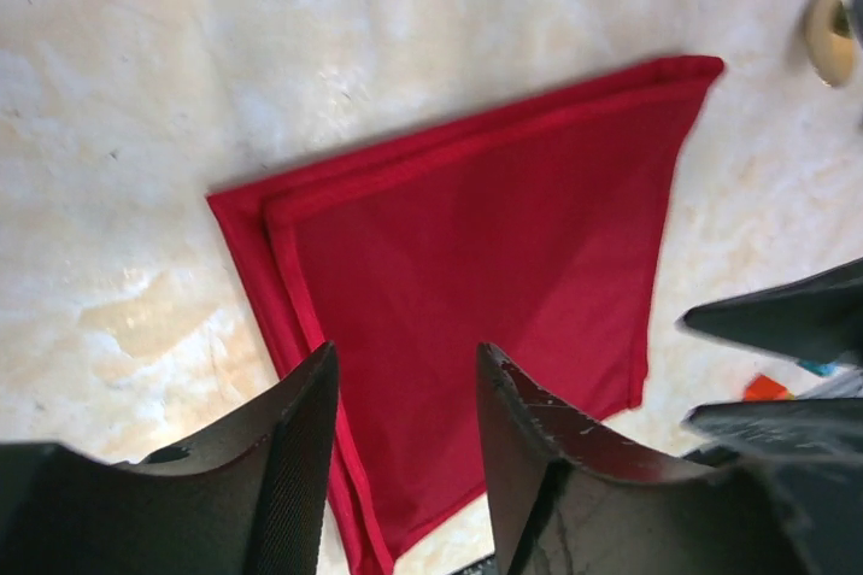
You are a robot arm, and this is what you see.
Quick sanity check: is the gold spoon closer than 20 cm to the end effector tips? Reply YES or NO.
NO
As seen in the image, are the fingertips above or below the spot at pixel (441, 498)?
above
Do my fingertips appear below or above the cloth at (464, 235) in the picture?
below
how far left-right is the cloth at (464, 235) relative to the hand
2.5 cm to the right
